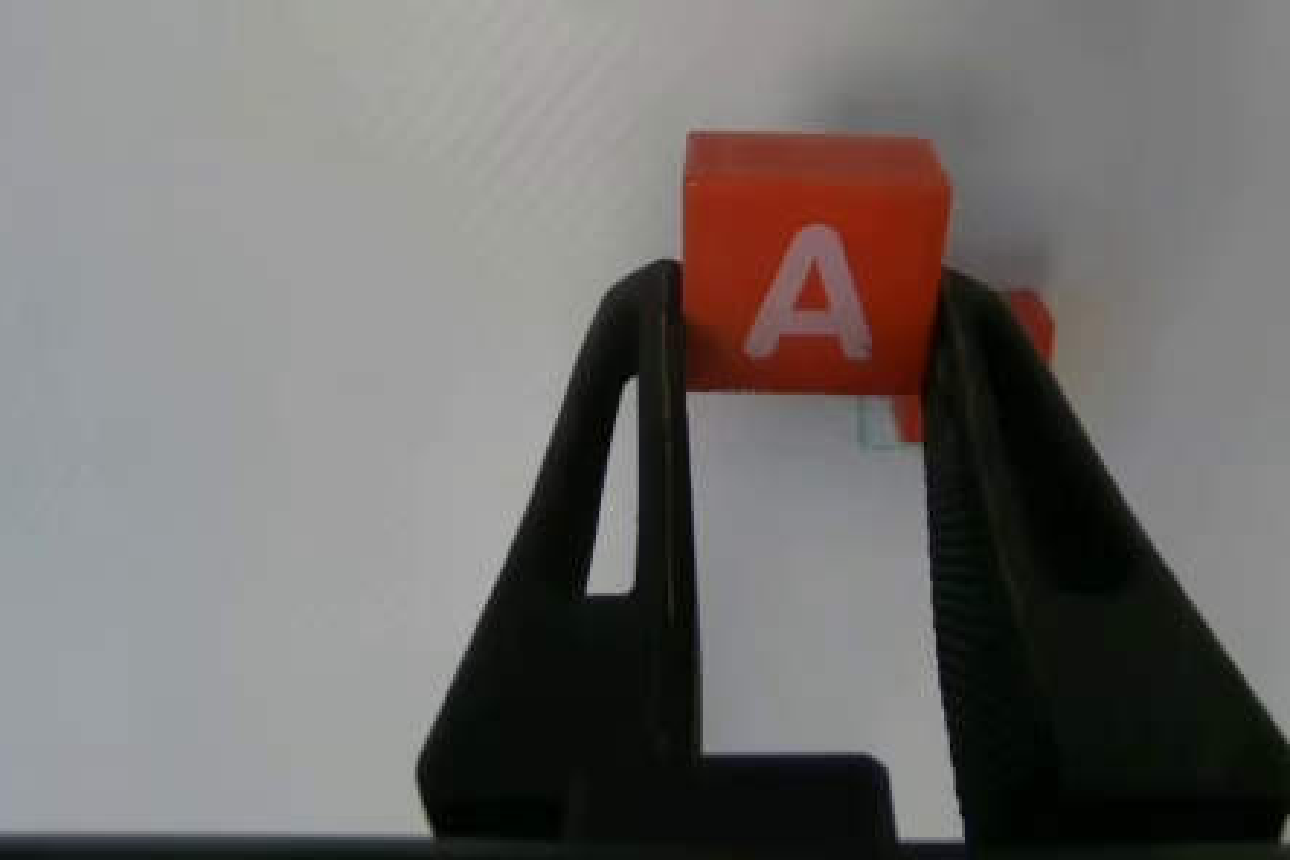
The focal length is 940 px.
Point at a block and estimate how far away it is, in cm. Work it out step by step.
Position in the image: (812, 207)
Opposite edges: (811, 390), (818, 134)
Size in pixels = sqrt((818 - 811)**2 + (390 - 134)**2) = 256 px
Physical size ~ 3.3 cm
Distance = focal length * physical size / size in pixels = 940 * 3.3 / 256 = 12.1 cm
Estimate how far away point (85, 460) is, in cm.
22.4
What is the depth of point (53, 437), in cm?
22.1
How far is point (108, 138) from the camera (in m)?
0.187
